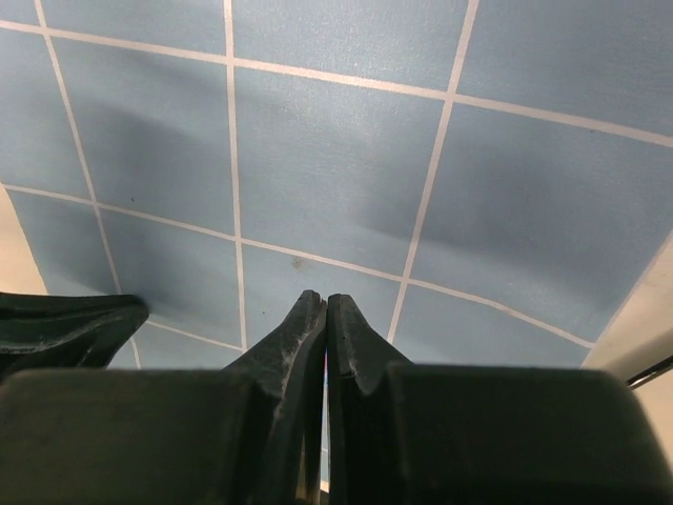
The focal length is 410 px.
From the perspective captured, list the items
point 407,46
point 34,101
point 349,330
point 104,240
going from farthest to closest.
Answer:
1. point 104,240
2. point 34,101
3. point 407,46
4. point 349,330

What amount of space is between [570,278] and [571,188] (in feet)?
0.142

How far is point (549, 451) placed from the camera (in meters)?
0.029

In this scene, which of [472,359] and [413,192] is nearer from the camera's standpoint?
[413,192]

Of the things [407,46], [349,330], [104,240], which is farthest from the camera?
[104,240]

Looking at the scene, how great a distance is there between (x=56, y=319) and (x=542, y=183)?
0.222 m

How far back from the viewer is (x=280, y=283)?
222 mm

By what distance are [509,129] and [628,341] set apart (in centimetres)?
11.9

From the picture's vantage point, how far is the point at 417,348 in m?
0.226

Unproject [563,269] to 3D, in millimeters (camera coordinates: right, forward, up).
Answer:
(100, 179, -7)

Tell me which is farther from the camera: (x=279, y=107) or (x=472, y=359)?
(x=472, y=359)

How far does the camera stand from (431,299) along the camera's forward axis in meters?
0.206

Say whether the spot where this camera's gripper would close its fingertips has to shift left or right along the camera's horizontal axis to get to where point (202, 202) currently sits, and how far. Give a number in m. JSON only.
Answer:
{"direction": "left", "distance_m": 0.061}

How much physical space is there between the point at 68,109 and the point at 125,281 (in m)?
0.100

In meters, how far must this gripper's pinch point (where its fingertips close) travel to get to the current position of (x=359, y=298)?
0.068

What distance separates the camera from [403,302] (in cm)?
21.1

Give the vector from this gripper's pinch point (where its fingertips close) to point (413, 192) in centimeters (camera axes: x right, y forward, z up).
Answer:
(3.7, 2.6, 4.5)

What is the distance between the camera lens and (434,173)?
169mm

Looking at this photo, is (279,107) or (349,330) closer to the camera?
(349,330)

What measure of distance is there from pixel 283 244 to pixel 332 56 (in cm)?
9.1

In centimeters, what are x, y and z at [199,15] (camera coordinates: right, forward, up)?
(-5.0, 15.3, 8.9)

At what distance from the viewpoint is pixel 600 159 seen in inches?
5.91

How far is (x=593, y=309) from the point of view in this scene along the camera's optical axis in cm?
18.7

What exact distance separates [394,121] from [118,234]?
0.160 m

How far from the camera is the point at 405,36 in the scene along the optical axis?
143 millimetres

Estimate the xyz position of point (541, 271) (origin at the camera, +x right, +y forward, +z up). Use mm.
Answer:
(92, 183, -8)

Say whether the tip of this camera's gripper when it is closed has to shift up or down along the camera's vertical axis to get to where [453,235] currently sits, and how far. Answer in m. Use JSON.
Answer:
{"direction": "up", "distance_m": 0.027}
